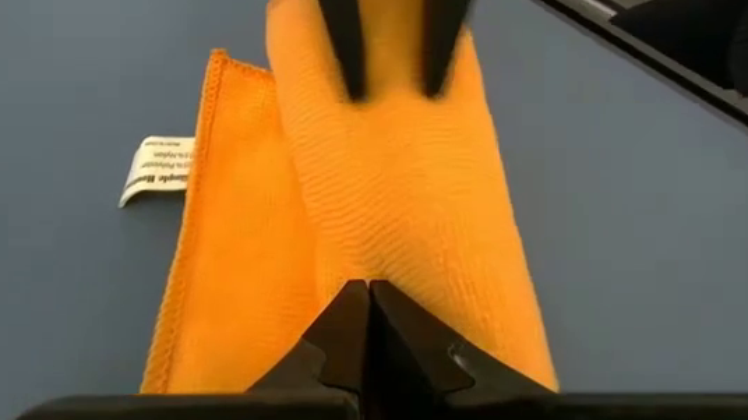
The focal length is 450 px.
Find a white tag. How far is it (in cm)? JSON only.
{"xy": [158, 169], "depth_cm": 15.5}
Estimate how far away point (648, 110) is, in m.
0.184
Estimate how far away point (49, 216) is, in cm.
14.7
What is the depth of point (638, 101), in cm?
18.7
